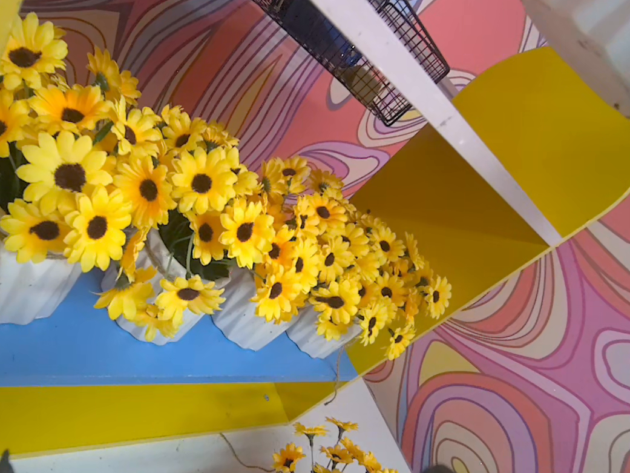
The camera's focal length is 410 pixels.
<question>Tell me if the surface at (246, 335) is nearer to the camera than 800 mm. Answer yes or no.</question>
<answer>yes</answer>
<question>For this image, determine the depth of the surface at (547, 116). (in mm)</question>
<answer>510</answer>
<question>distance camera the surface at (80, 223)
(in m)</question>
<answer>0.165</answer>
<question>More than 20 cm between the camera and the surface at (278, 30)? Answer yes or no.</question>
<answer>yes</answer>
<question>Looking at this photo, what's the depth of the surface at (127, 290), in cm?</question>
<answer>21.0</answer>
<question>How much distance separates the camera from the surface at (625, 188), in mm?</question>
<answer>460</answer>
